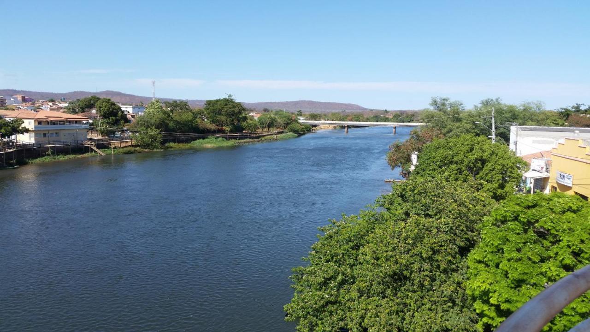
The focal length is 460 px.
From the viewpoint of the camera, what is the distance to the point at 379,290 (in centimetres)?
1242

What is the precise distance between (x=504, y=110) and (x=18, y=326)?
54094mm

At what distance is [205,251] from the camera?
22062 mm

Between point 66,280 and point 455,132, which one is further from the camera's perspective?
point 455,132

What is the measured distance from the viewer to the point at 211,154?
2361 inches

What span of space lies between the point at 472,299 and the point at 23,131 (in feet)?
163

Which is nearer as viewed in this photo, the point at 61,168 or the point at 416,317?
the point at 416,317

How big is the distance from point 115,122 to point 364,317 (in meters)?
65.9

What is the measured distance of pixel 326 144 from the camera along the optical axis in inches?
3127

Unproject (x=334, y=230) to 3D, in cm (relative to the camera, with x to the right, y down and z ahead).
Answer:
(141, 228, 1616)

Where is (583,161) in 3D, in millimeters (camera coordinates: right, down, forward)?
(11147, -169, 17578)

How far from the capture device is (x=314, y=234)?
24219 mm

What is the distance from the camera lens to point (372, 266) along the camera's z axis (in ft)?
43.1

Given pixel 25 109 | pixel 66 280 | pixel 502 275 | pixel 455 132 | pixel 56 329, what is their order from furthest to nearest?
1. pixel 25 109
2. pixel 455 132
3. pixel 66 280
4. pixel 56 329
5. pixel 502 275

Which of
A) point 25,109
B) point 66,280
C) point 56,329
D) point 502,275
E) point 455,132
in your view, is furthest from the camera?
point 25,109

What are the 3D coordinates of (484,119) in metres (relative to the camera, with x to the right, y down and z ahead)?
(20.61, -5.10, 49.59)

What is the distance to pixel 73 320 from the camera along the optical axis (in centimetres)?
1575

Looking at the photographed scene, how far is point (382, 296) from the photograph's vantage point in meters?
12.5

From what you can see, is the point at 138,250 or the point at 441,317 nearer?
the point at 441,317

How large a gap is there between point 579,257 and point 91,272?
1798 cm

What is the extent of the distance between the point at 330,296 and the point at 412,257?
8.47 feet

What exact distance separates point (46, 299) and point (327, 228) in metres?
10.9

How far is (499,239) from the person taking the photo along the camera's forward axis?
11.2 meters
